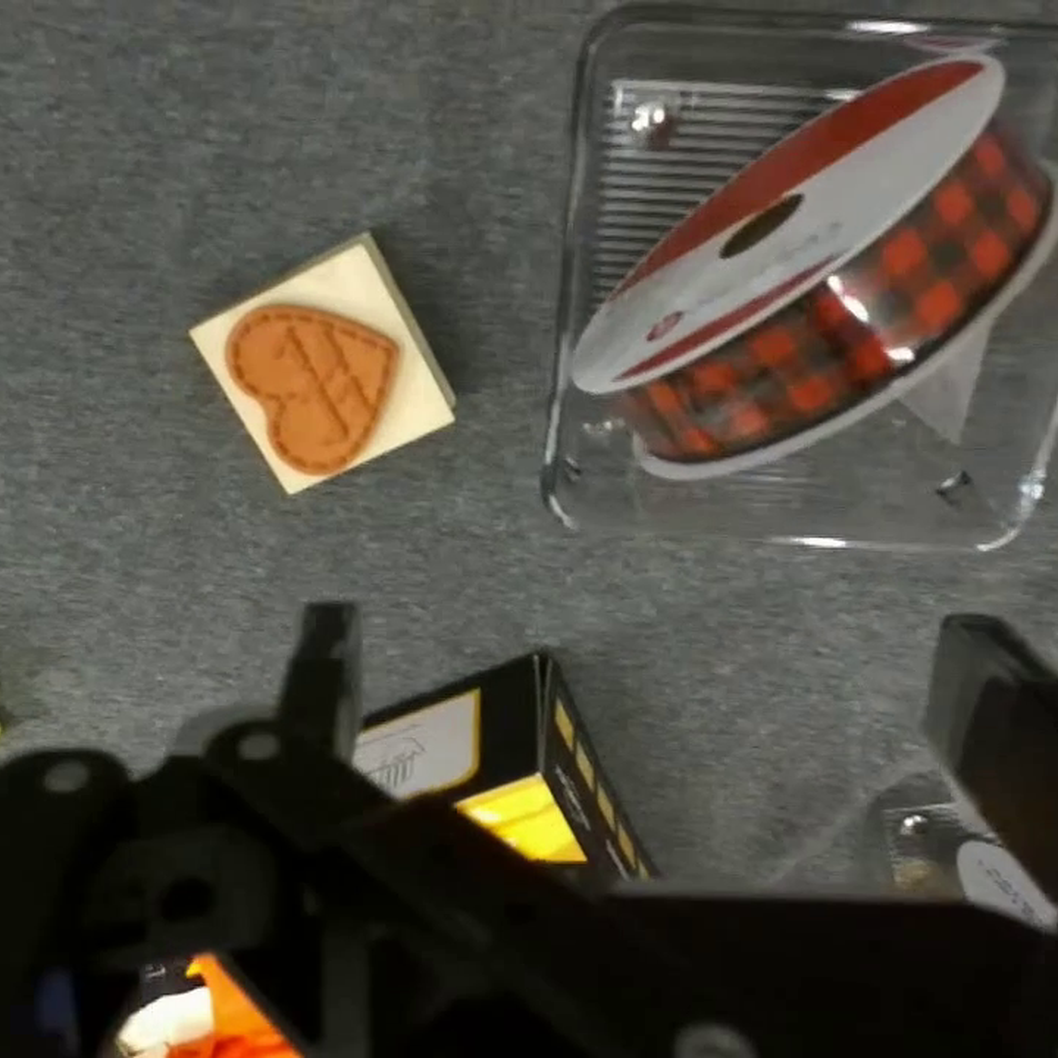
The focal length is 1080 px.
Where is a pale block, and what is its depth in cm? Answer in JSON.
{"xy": [409, 397], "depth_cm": 27.9}
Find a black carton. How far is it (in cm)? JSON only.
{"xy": [516, 748], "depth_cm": 28.9}
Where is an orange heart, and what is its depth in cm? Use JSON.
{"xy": [310, 381], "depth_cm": 27.3}
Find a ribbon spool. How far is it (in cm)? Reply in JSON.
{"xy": [795, 265], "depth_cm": 18.7}
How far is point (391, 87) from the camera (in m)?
0.263
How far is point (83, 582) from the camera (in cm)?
33.1
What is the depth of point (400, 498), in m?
0.313
